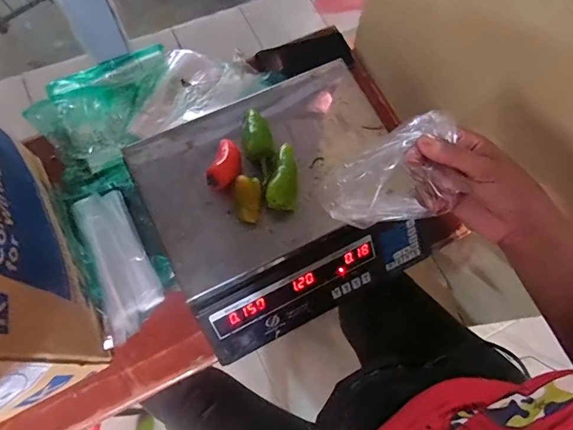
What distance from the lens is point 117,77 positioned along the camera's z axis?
686 millimetres

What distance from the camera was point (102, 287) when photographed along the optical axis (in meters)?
0.600

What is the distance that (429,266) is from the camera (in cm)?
89.7

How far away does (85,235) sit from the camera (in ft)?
2.005

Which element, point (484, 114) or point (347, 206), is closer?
point (347, 206)

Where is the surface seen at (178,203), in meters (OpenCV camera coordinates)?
(-0.141, -0.015, 0.553)

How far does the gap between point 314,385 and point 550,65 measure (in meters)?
0.796

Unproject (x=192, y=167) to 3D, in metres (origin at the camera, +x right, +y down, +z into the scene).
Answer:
(-0.128, -0.065, 0.578)

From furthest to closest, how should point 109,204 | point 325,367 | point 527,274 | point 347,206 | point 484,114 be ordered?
point 325,367, point 109,204, point 484,114, point 347,206, point 527,274

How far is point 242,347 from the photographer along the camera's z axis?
565 mm

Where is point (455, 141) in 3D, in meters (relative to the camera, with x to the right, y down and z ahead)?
(0.145, -0.063, 0.364)

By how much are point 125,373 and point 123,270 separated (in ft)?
0.458

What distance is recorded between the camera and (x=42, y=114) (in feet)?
2.101

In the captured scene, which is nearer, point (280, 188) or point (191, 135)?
point (280, 188)

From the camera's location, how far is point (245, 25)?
1243 mm

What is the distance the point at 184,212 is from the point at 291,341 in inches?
21.36

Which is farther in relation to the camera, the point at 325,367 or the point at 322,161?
the point at 325,367

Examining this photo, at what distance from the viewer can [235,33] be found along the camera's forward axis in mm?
1258

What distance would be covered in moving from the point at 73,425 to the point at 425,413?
45.2 centimetres

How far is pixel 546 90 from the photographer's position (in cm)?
45.3

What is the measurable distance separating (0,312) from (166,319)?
28.8 cm

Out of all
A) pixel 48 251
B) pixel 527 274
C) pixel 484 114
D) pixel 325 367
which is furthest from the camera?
pixel 325 367

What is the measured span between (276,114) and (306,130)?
0.161 feet
